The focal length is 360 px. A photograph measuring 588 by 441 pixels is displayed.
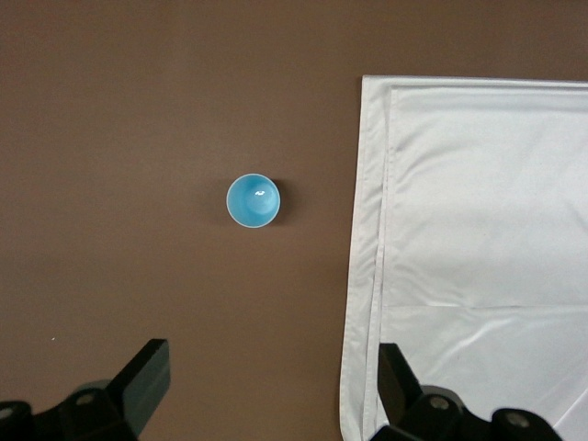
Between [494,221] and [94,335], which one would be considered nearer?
[494,221]

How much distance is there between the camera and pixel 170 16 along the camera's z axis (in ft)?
1.84

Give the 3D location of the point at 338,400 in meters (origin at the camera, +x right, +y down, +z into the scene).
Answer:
(0.072, 0.305, 0.616)

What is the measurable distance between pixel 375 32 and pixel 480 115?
0.21 metres

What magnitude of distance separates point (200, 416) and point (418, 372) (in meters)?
0.39

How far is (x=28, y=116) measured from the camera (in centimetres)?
58.6

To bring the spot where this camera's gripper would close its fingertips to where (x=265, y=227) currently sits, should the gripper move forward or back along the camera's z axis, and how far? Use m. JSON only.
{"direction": "forward", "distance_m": 0.425}

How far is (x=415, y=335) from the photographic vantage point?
1.953 feet

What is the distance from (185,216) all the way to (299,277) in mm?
216

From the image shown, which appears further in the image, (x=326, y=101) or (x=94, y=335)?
(x=94, y=335)

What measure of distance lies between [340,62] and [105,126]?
0.40 metres

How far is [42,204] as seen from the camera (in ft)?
1.97

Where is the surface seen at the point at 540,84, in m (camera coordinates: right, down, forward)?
(0.377, -0.216, 0.546)

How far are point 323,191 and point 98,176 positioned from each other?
1.234 feet

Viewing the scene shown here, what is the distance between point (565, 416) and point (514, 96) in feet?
1.77

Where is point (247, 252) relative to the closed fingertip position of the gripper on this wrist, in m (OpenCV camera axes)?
(-0.072, -0.016, 0.431)

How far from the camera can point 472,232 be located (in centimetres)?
57.4

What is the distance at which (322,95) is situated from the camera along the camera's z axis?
56.4 cm

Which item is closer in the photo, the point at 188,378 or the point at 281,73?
the point at 281,73

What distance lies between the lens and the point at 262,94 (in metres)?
0.57

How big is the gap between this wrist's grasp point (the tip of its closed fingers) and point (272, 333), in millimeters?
461

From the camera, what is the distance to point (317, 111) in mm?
567

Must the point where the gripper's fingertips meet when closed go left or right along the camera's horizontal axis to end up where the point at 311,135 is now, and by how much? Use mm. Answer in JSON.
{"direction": "right", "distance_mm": 34}

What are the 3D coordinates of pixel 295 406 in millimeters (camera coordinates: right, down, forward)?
(-3, 319, 620)

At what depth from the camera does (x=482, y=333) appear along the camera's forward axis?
59.0 centimetres
